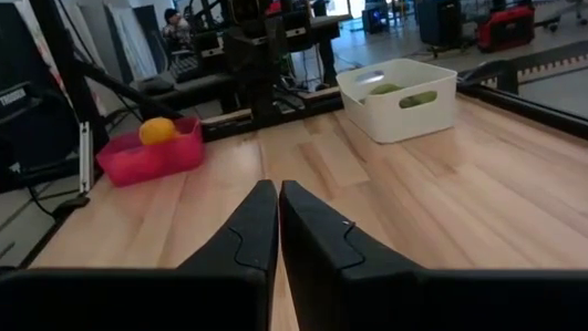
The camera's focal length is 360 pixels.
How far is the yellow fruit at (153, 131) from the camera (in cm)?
64.8
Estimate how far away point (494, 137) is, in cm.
48.6
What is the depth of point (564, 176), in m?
0.375
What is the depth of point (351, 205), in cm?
42.5
